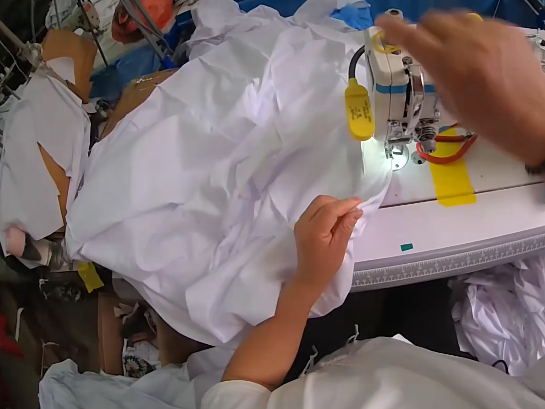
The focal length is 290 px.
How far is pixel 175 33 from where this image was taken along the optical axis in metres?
0.86

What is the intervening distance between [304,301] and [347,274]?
0.07 metres

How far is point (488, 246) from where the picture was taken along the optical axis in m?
0.34

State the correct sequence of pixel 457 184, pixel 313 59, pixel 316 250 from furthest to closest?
1. pixel 313 59
2. pixel 457 184
3. pixel 316 250

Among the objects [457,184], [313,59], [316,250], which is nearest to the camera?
[316,250]

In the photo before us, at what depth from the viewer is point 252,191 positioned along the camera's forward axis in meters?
0.47

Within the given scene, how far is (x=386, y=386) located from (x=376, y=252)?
20.3 cm

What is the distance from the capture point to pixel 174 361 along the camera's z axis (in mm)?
640

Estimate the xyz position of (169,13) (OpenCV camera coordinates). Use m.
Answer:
(-0.434, -0.683, 0.865)

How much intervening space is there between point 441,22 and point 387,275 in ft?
1.15

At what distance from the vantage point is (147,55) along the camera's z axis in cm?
95.7

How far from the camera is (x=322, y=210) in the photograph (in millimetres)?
316

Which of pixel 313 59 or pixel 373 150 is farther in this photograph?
pixel 313 59

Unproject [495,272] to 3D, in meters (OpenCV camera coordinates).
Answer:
(0.522, 0.175, 0.529)

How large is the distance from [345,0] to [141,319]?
1.06 meters

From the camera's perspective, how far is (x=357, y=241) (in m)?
0.41

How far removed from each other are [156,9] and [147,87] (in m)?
0.33

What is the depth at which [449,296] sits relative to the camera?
616mm

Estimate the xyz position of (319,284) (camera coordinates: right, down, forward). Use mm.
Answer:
(55, 100, 347)

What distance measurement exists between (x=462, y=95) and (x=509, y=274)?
0.64m

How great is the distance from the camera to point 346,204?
314mm

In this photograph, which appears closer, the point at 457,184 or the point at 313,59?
the point at 457,184

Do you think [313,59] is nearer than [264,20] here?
Yes
